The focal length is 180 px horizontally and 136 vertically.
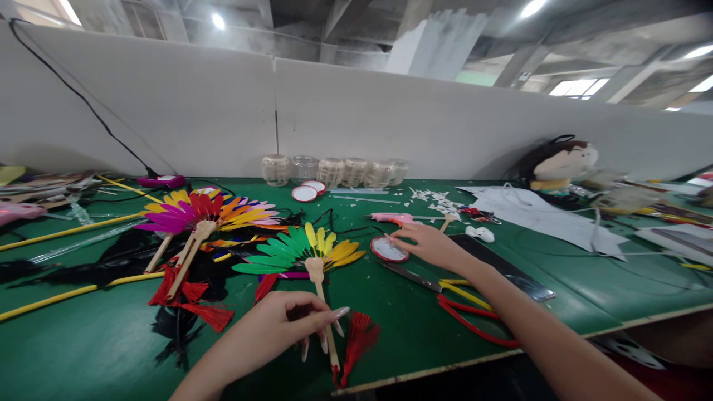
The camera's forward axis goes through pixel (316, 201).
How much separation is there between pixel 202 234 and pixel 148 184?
0.349m

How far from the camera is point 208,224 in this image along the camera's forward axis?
1.073ft

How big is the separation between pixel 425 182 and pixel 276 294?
2.561 feet

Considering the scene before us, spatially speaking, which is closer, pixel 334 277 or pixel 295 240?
pixel 334 277

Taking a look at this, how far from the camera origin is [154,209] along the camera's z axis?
14.49 inches

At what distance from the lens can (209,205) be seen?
371 millimetres

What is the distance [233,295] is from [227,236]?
0.478 ft

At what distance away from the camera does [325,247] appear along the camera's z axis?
1.077 feet

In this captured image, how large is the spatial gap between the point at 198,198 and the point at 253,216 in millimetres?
129

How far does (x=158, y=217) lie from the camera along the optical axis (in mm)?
329

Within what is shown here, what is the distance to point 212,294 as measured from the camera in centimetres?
24.8

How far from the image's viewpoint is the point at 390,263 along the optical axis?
315mm

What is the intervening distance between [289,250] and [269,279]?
2.60 inches

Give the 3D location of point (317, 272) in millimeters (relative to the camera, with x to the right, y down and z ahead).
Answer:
(2, 149, 275)

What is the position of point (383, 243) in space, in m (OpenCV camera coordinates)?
(0.137, 0.118, 0.360)

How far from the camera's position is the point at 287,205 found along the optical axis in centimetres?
46.7

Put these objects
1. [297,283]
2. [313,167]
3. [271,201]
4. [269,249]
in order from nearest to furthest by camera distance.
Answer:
[297,283], [269,249], [271,201], [313,167]

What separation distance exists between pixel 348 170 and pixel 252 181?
12.76 inches

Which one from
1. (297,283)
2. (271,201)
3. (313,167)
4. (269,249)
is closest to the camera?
(297,283)

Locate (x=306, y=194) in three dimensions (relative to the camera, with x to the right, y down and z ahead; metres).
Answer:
(-0.030, -0.021, 0.499)

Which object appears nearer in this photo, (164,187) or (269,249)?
(269,249)

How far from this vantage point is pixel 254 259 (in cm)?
29.5

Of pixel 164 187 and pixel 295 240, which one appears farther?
pixel 164 187
